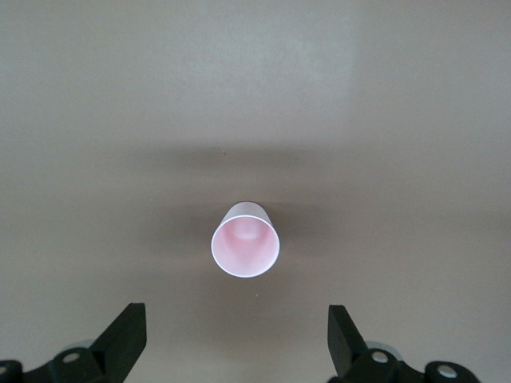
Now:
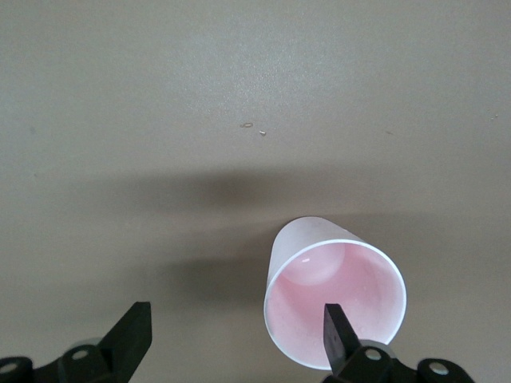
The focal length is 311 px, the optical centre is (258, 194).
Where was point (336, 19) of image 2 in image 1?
[270, 93]
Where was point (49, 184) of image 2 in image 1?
[101, 172]
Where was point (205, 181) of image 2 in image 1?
[190, 178]
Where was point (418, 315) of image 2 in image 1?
[311, 264]
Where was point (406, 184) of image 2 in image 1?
[306, 188]
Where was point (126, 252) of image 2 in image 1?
[143, 214]
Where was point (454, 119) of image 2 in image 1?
[335, 154]
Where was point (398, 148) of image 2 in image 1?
[302, 168]
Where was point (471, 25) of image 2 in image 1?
[346, 103]
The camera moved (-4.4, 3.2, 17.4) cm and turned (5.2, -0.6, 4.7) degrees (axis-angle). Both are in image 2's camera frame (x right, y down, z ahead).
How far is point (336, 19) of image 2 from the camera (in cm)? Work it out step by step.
Same point in image 1: (270, 93)
Lens distortion: small
With the camera's turn undone = (270, 93) rotated by (-5.2, 0.6, -4.7) degrees = (266, 123)
Disparity in y = 123 − 19 = 104 px
Pixels from centre = 123 − 194 = -71 px
Depth = (focal length × move down − pixels from centre × move ahead) / disparity = (311 × 3.2 − (-71) × 17.4) / 104 = (995.2 − (-1235.4)) / 104 = 2230.6 / 104 = 21.4 cm
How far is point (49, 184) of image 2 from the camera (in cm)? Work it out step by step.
Same point in image 1: (101, 172)
Lens distortion: small
With the camera's turn undone = (101, 172) rotated by (-5.2, 0.6, -4.7) degrees = (105, 213)
Disparity in x = 105 − 49 = 56 px
Pixels from centre = 105 − 258 = -153 px
Depth = (focal length × move right − pixels from centre × move ahead) / disparity = (311 × (-4.4) − (-153) × 17.4) / 56 = (-1368.4 − (-2662.2)) / 56 = 1293.8 / 56 = 23.1 cm
